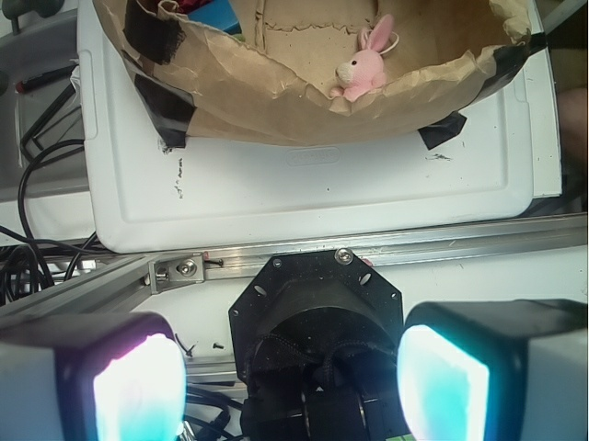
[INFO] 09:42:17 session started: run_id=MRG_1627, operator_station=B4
What's the z-distance of the spot at pixel (95, 51) from the camera? A rough figure will do.

about 282 millimetres

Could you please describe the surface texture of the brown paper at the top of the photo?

The brown paper looks crinkled and creased, with an uneven edge.

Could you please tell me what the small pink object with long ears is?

It is a small toy bunny.

Is the spot at pixel (428, 220) at less than 150 millimetres from the camera?

nope

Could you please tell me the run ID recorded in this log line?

The run ID recorded in the log line is MRG_1627.

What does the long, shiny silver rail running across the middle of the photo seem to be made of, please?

It seems to be made of metal, most likely aluminium.

What depth does the camera see the spot at pixel (408, 197) at? A rough figure will do.

about 280 millimetres

Roughly how much farther back than the white tray @ (305, 197) is the spot at pixel (51, 188)? A rough figure will do.

about 60 millimetres

